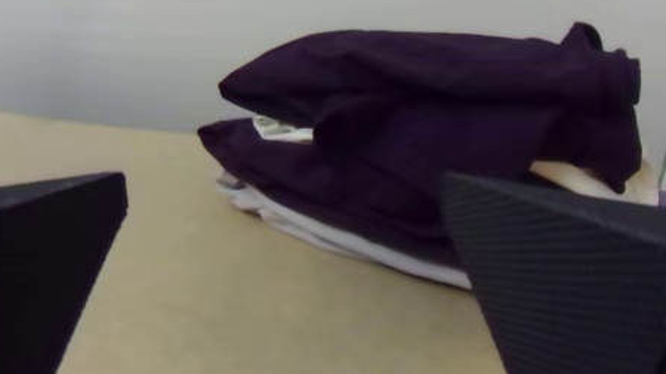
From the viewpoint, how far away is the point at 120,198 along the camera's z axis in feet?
0.325

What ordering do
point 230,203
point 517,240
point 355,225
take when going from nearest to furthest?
point 517,240
point 355,225
point 230,203

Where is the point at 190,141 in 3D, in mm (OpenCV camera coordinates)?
(-157, -48, 546)

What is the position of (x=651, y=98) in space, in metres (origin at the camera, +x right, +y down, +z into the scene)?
(0.505, -0.106, 0.682)

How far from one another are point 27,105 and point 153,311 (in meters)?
0.571

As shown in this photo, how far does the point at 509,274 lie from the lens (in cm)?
8.5

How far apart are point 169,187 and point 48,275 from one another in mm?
384

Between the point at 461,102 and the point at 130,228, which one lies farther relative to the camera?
the point at 130,228

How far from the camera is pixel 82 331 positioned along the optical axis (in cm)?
26.6

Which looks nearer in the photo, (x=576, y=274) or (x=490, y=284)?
(x=576, y=274)

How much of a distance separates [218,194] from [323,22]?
11.89 inches

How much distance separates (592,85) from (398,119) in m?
0.125

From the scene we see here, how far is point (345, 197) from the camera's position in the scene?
13.51 inches

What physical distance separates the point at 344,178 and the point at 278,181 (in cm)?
6.0

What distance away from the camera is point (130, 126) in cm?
69.8

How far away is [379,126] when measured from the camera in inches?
13.00

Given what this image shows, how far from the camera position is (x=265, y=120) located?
0.393 m

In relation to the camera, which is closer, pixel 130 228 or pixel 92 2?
pixel 130 228

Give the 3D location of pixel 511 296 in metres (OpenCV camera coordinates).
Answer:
(0.031, 0.020, 0.085)

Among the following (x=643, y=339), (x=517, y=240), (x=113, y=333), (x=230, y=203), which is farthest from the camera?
(x=230, y=203)

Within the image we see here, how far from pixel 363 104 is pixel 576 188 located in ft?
0.487

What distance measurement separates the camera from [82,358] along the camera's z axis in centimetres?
24.8

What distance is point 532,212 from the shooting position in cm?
7.7
